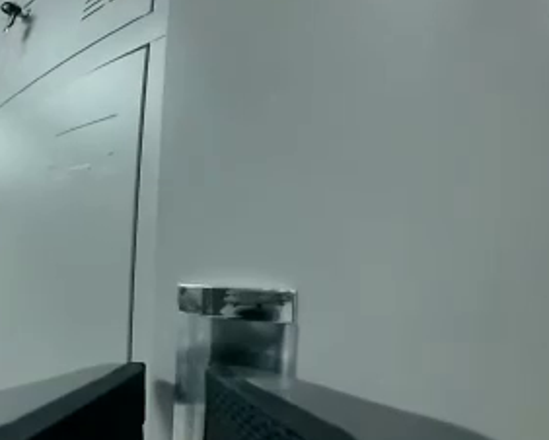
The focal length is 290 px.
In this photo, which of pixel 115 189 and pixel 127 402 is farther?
pixel 115 189

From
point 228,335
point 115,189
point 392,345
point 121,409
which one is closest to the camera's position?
point 121,409

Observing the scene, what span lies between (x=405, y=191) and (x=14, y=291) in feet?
0.859

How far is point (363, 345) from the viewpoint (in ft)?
0.355

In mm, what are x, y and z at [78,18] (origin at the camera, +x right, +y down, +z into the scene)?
(-163, -189, 195)

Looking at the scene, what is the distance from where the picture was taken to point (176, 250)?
5.26 inches

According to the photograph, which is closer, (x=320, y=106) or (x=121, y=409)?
(x=121, y=409)

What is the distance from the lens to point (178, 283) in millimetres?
130

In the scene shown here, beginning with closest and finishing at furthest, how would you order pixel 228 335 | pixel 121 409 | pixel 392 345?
pixel 121 409
pixel 392 345
pixel 228 335

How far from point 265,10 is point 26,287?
243 mm

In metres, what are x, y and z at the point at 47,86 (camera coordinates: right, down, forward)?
(-0.189, -0.122, 0.191)

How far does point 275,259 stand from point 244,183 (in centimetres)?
3.6

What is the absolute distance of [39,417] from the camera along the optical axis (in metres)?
0.045

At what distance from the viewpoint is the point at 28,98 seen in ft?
0.656

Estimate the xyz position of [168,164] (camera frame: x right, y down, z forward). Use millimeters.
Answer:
(-53, -29, 142)

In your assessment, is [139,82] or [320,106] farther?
[139,82]

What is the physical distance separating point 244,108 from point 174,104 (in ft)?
0.139

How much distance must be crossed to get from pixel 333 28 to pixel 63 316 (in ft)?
0.728

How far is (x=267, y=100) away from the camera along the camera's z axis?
13.2 centimetres

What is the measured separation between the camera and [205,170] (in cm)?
13.6

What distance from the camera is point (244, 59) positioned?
138mm

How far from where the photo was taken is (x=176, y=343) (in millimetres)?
128

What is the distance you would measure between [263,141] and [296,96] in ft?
0.081
